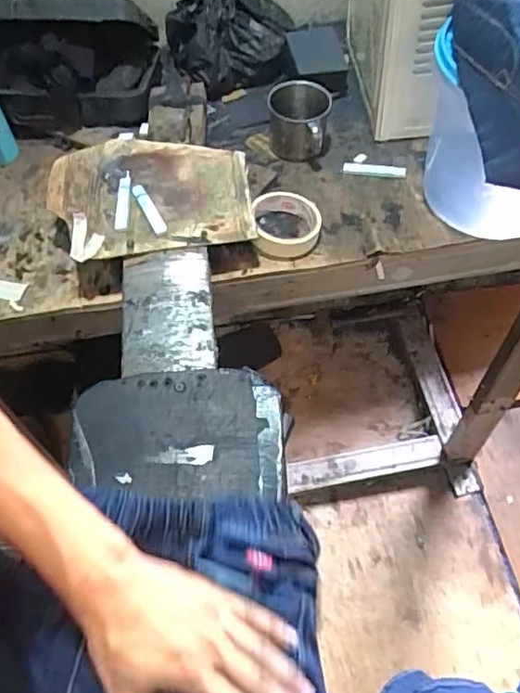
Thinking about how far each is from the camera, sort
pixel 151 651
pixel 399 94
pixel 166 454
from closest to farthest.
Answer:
pixel 151 651, pixel 166 454, pixel 399 94

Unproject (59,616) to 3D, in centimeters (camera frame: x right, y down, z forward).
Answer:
(-16.4, 22.0, 48.5)

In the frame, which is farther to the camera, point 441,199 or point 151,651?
point 441,199

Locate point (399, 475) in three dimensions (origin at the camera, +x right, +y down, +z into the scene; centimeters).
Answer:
(32.9, 30.2, 139.6)

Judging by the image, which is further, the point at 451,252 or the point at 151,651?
the point at 451,252

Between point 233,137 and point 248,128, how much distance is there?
2.7 centimetres

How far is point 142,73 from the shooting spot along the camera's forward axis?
0.79 metres

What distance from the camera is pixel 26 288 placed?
712 millimetres

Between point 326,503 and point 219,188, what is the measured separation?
0.89m

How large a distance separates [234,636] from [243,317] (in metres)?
1.13

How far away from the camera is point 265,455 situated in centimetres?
53.8

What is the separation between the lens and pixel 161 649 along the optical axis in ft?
1.36

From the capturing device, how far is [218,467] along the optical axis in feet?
1.74

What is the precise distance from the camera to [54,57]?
759 mm

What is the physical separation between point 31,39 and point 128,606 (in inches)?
27.33

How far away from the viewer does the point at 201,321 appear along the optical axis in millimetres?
614

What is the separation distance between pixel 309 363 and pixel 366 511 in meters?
0.38

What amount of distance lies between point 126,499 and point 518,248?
0.58 meters

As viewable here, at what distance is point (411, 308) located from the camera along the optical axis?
149.7cm

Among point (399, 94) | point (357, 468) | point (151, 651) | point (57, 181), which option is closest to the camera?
point (151, 651)

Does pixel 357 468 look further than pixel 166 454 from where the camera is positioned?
Yes

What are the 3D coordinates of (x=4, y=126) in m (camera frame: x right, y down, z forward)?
(-0.355, -0.305, 0.810)

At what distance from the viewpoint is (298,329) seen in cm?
154.5
